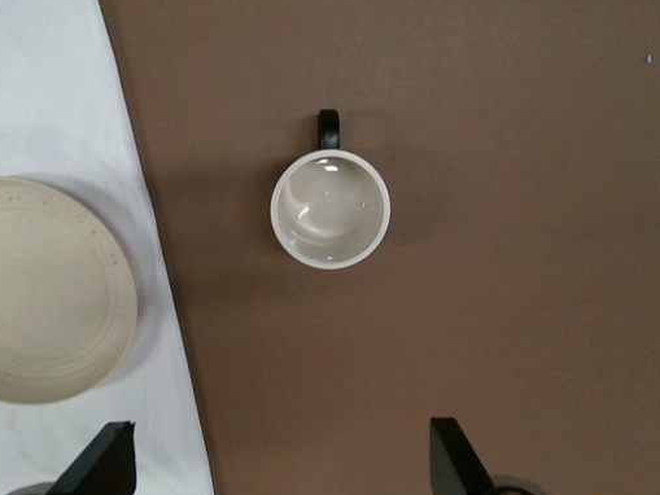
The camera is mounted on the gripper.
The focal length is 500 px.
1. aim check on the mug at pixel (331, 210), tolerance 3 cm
No.
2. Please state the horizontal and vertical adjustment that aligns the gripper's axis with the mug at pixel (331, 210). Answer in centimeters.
right: 2.9 / up: 5.6
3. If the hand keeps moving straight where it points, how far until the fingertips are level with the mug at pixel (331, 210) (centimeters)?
32.6
